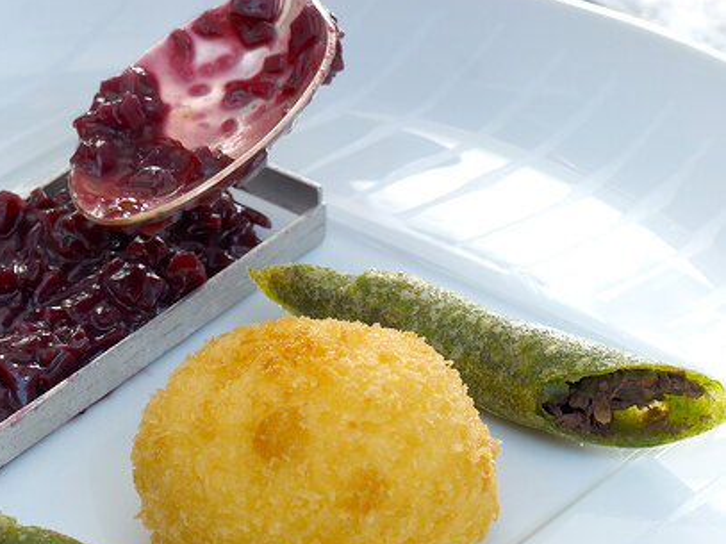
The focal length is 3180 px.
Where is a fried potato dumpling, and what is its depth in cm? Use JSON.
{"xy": [313, 464], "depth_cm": 50.1}
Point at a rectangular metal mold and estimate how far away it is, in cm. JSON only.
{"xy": [91, 377], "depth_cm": 52.7}
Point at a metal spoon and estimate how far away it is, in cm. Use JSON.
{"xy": [218, 68], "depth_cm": 58.4}
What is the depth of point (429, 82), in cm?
60.5
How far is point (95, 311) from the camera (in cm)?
54.0
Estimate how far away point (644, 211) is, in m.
0.565
